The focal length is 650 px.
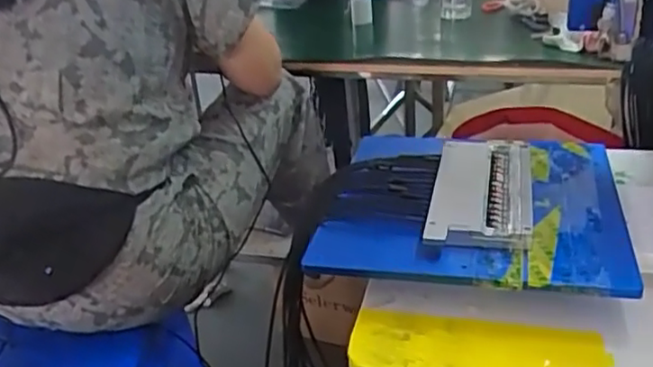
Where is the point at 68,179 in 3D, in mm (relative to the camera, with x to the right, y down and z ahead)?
(-318, -4, 826)

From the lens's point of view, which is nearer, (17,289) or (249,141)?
(17,289)

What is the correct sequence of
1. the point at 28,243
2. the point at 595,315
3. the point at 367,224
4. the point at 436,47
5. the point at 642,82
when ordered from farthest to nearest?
the point at 436,47
the point at 642,82
the point at 28,243
the point at 367,224
the point at 595,315

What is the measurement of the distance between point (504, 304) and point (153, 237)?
476 mm

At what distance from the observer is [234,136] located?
40.36 inches

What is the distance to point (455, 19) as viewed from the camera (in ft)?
5.01

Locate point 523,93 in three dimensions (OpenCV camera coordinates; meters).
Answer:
(0.724, -0.331, 2.365)

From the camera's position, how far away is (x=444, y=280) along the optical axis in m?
0.58

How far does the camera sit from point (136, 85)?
0.85 m

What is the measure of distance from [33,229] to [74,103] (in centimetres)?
16.3

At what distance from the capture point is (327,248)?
62.8 centimetres

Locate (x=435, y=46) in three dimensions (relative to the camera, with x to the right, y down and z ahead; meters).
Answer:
(0.228, -0.286, 1.358)

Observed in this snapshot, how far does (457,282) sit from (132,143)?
475 mm

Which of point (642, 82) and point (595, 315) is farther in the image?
point (642, 82)

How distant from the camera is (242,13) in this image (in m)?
0.93

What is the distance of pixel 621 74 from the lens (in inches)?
40.71

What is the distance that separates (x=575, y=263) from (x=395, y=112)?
2.22 meters

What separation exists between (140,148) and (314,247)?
335mm

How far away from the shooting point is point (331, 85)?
1.73 metres

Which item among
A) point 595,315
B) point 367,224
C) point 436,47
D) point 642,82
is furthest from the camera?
point 436,47

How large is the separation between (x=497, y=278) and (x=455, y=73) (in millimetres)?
636

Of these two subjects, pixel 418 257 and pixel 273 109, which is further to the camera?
pixel 273 109

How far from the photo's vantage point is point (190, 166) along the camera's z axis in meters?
0.95
